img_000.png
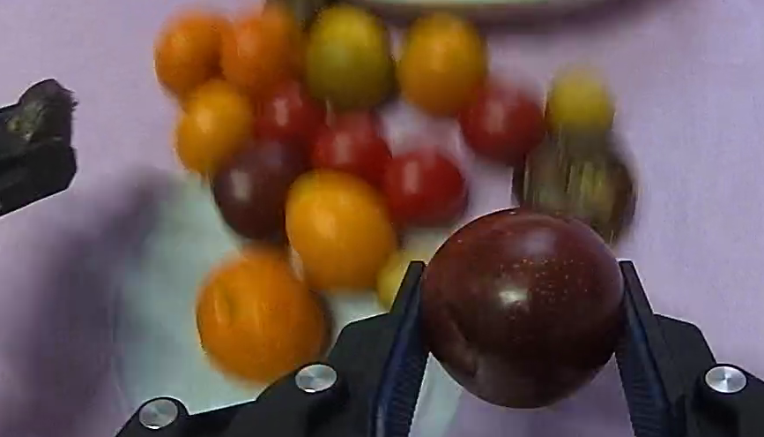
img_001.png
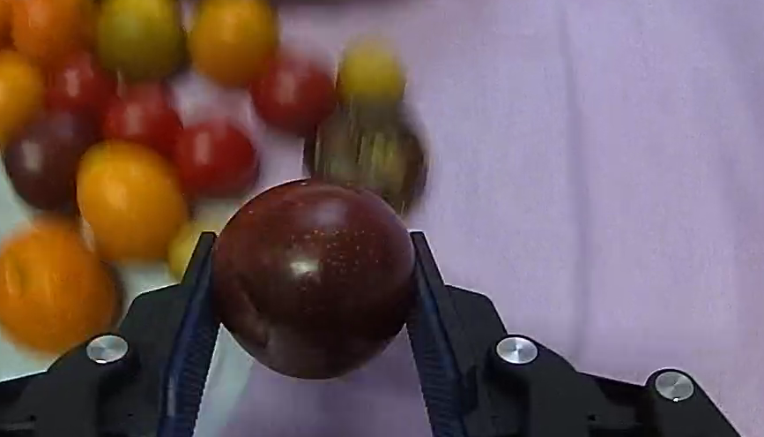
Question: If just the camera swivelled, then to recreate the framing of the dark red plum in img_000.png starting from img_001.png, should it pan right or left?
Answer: left

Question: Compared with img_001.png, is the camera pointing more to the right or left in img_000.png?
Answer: left

